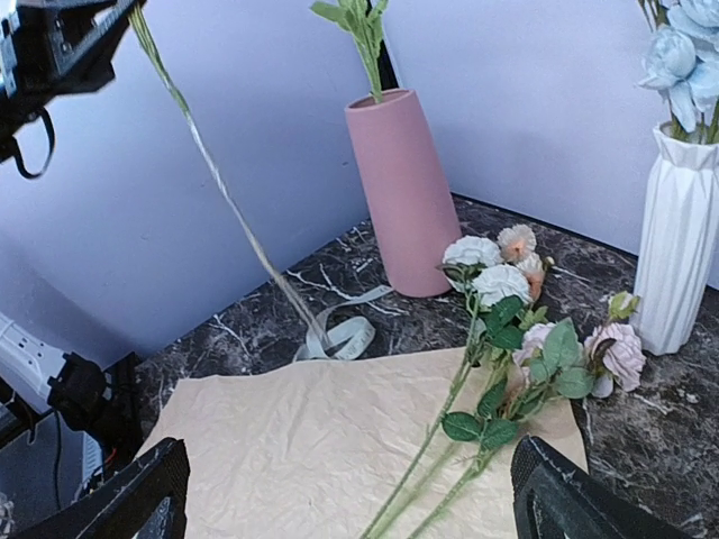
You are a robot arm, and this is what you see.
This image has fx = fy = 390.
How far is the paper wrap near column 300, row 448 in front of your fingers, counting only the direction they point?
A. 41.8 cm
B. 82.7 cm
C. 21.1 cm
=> C. 21.1 cm
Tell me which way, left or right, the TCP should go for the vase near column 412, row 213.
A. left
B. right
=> B. right
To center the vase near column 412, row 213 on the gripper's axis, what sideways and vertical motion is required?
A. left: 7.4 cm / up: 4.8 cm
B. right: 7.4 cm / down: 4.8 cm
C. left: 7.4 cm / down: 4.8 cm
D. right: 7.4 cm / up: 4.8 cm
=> B. right: 7.4 cm / down: 4.8 cm
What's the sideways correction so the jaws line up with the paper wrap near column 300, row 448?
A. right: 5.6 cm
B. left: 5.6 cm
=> B. left: 5.6 cm
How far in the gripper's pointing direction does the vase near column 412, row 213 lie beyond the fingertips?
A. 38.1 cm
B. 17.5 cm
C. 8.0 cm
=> A. 38.1 cm
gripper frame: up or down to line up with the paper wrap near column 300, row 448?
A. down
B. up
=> A. down
